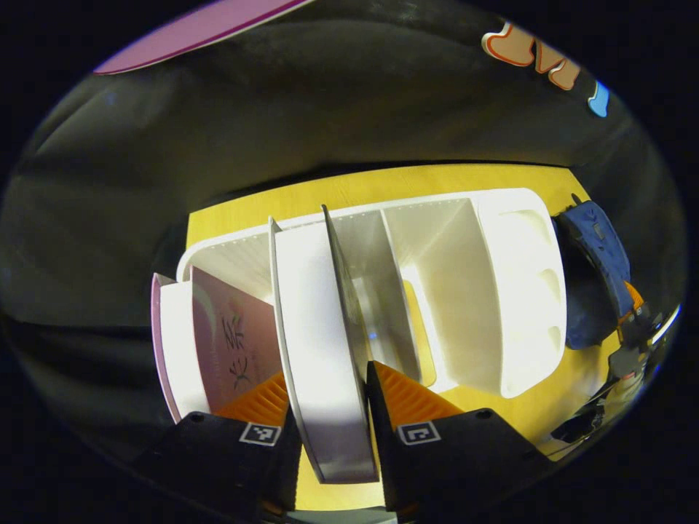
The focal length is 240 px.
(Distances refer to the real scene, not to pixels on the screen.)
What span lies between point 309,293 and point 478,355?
228 mm

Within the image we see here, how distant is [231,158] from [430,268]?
319 millimetres

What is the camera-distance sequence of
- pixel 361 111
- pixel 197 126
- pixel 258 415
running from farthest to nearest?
pixel 361 111 → pixel 197 126 → pixel 258 415

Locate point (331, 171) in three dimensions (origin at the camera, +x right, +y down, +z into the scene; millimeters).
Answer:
(-31, -185, 388)

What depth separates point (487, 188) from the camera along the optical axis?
0.434 m

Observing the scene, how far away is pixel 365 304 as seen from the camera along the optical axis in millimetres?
334

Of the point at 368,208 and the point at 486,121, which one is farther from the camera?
the point at 486,121

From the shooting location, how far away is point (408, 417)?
0.235 feet

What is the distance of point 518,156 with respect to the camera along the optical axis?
407 mm

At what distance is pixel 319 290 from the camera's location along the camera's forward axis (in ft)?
0.330

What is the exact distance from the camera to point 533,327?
176 mm

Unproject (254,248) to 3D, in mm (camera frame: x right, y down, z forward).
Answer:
(-82, -14, 190)

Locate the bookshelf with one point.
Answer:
[381, 290]

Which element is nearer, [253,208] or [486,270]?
[486,270]

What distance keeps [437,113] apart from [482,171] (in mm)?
269

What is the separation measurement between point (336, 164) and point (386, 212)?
0.774ft

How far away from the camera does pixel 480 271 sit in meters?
0.199

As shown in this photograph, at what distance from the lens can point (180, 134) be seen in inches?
6.47
